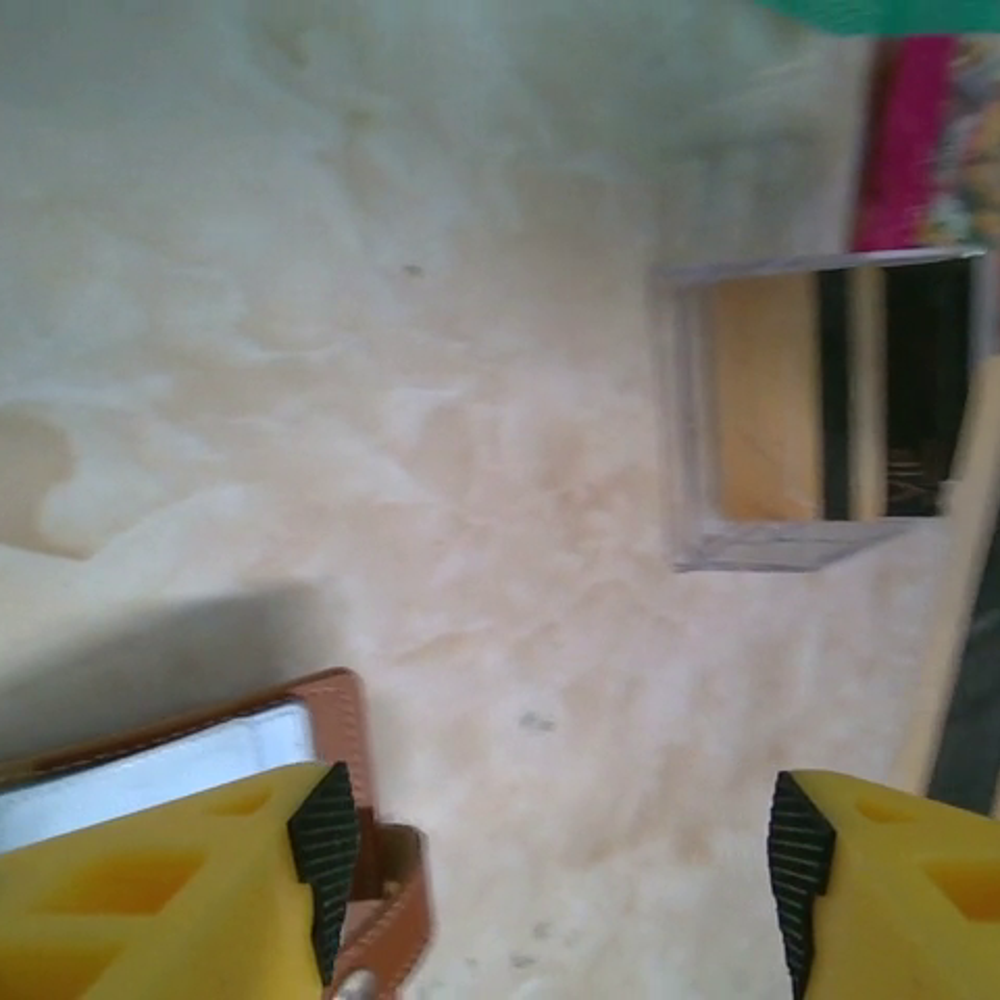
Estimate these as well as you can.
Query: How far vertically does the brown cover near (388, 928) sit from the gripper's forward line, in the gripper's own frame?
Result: Down by 73 mm.
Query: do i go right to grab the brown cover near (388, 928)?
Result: No.
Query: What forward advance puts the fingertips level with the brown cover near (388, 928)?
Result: 38 mm.
